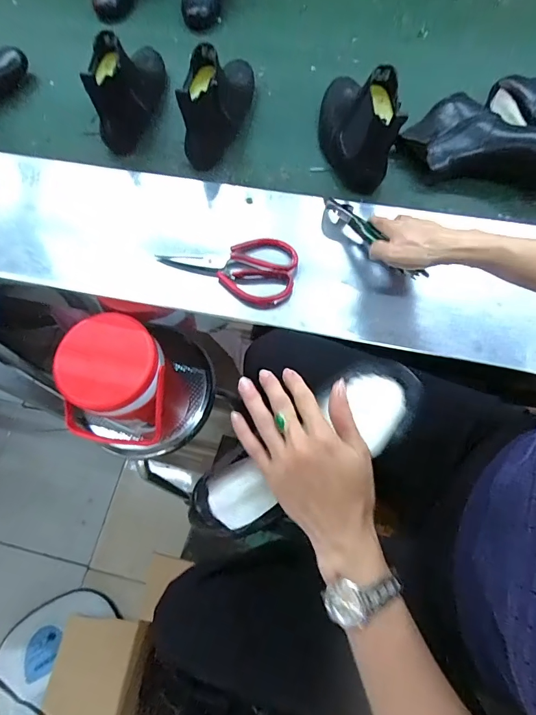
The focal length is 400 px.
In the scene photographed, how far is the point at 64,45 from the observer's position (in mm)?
831

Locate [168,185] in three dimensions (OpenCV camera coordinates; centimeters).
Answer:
(-16.0, -27.7, 63.7)

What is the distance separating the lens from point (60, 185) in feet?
2.131

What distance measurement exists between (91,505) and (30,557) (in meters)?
0.213

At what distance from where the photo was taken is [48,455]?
1256 millimetres

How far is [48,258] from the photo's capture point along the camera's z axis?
1.933ft

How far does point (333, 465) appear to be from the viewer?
30.2 centimetres

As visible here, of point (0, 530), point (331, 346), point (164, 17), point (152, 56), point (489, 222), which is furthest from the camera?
point (0, 530)

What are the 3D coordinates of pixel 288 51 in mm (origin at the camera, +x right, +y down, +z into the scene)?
(40, -602, 781)

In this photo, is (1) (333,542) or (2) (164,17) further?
(2) (164,17)

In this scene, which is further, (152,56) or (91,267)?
(152,56)

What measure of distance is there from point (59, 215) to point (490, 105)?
2.436 ft

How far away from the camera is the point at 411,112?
0.966 metres

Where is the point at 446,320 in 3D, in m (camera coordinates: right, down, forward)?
(0.238, -0.049, 0.529)

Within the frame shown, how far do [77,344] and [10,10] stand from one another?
873 millimetres

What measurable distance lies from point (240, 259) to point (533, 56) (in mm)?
858

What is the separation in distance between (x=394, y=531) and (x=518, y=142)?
1.947 feet

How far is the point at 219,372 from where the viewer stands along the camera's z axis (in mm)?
1133

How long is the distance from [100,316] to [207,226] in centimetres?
21.1

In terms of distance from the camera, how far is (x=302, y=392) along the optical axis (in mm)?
354

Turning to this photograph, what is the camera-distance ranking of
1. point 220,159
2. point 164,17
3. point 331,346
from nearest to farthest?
point 331,346 < point 220,159 < point 164,17

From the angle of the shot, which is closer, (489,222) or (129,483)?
(489,222)

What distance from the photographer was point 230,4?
0.821 m
